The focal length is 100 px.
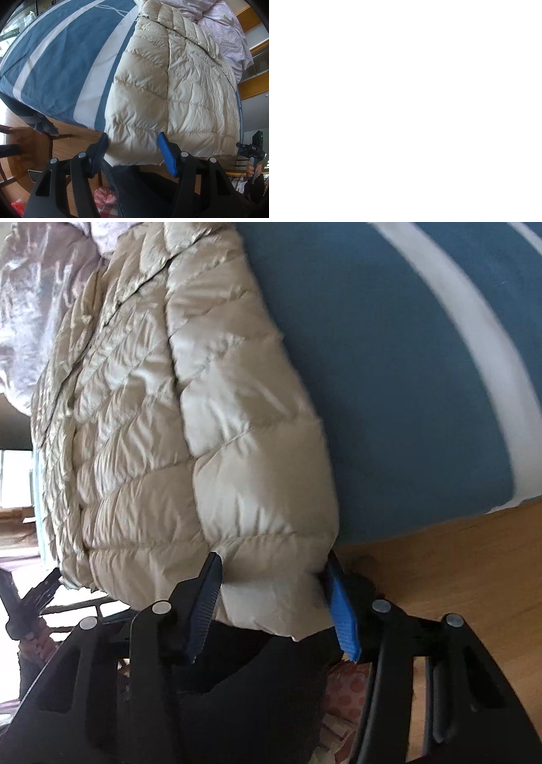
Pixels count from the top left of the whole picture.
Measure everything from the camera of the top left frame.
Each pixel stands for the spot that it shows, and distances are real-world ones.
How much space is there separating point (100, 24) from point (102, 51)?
8.9 centimetres

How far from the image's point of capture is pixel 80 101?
115 millimetres

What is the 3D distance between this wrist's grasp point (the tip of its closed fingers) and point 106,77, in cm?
8.6

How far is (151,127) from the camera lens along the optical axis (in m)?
0.12

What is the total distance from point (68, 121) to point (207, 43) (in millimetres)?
416

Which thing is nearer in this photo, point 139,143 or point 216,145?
point 139,143

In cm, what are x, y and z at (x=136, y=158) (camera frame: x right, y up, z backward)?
(0.3, -6.0, -11.3)

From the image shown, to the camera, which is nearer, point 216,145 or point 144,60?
point 144,60

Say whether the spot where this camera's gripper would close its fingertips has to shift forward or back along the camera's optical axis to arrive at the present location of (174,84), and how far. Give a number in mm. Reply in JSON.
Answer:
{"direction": "forward", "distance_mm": 21}

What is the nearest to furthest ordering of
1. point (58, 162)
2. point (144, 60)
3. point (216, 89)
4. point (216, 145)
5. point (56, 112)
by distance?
1. point (58, 162)
2. point (56, 112)
3. point (144, 60)
4. point (216, 145)
5. point (216, 89)

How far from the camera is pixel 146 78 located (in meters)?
0.13

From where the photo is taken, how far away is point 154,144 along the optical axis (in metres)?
0.12

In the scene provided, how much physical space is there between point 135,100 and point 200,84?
0.15 metres

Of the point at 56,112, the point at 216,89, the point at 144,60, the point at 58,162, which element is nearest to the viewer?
the point at 58,162

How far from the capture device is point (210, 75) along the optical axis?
0.20 meters

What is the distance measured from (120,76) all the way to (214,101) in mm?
210

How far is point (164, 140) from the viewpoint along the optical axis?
0.10m

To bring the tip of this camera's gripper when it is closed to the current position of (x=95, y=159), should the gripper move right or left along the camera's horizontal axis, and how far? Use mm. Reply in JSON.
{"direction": "left", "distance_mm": 30}

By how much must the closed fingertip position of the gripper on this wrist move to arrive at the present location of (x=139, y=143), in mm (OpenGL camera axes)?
(7, -4, 18)

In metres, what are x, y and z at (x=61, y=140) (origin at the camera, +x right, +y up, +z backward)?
(-0.611, -0.265, -0.676)

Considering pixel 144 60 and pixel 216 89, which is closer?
pixel 144 60

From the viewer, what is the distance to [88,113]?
0.12m

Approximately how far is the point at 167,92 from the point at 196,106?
61 millimetres

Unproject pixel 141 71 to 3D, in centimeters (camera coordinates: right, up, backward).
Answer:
(0.9, 4.7, -12.3)

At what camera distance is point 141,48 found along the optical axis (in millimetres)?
132

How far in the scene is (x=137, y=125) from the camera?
113 mm

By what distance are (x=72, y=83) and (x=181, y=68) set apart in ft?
0.57
